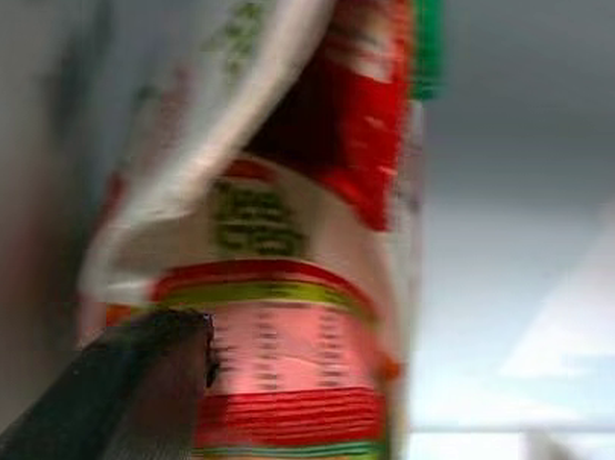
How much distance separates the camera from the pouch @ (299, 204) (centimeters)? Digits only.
11.8
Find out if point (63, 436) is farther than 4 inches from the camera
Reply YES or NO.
NO
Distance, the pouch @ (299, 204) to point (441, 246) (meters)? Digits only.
0.089
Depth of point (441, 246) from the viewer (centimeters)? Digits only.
19.4
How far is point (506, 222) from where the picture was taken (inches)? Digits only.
8.3
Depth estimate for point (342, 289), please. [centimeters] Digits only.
12.2
